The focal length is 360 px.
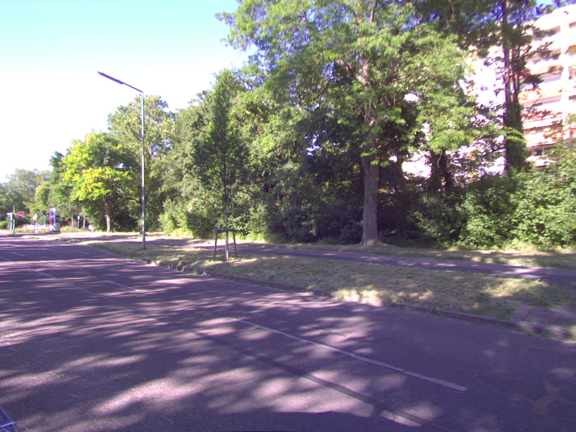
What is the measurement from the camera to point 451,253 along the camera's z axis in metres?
15.3

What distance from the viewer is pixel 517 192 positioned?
679 inches

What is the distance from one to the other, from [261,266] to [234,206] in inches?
581

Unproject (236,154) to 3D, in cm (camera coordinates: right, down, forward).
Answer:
(-191, -220, 1316)

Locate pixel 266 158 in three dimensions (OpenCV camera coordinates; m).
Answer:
(-1.63, -4.16, 26.82)

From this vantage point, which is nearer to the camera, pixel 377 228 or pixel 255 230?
pixel 377 228

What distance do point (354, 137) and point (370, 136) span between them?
3581 millimetres

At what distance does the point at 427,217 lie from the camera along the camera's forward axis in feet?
61.8

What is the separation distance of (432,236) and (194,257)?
11586mm

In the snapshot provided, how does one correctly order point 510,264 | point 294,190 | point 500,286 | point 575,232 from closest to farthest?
1. point 500,286
2. point 510,264
3. point 575,232
4. point 294,190

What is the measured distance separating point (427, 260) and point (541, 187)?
25.3 feet

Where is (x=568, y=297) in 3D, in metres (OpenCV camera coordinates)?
(5.50, 1.56, 7.49)

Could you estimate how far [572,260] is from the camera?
41.8ft

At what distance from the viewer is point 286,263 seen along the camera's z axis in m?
12.3

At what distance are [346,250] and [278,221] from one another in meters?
7.00

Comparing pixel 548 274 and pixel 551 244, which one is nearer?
pixel 548 274

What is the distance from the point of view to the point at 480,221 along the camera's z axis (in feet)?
57.3

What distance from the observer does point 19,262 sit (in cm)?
1385

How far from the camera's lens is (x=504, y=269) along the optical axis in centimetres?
1129

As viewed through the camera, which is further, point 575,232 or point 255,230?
point 255,230

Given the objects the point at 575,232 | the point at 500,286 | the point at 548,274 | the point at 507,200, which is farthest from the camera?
the point at 507,200

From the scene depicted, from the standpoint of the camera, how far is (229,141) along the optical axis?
42.7ft

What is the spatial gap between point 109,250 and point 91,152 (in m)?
21.7
